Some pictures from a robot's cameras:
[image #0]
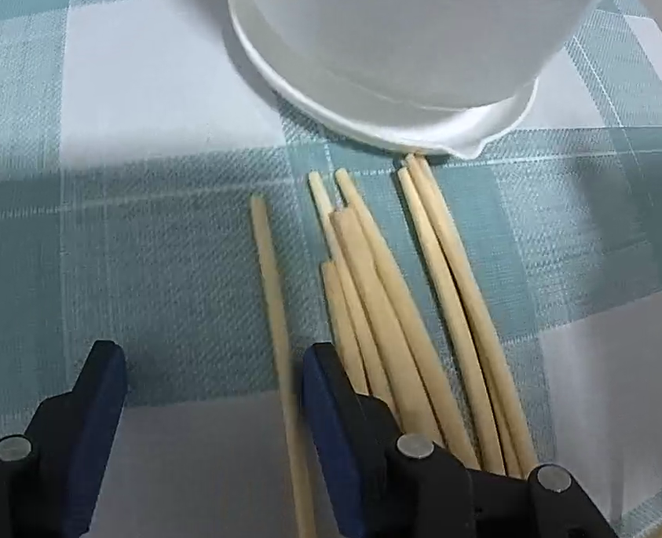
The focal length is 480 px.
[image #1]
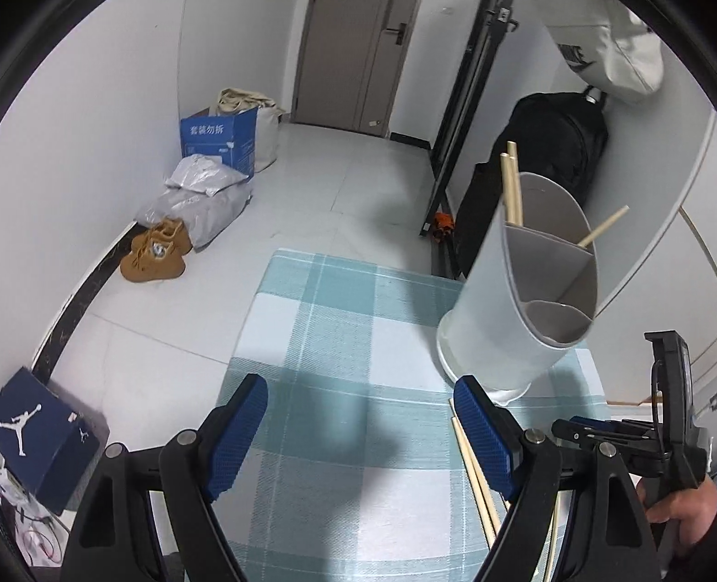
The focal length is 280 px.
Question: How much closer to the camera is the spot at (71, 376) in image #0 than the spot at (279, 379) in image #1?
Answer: 10 cm

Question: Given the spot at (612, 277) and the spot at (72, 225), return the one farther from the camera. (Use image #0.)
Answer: The spot at (612, 277)

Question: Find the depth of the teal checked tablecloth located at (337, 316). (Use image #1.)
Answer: Around 27 cm

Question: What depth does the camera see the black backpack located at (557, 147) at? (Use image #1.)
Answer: Around 33 cm

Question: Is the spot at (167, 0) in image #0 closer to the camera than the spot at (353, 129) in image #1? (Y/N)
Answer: Y

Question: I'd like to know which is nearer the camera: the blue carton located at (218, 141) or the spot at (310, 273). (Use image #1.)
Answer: The spot at (310, 273)

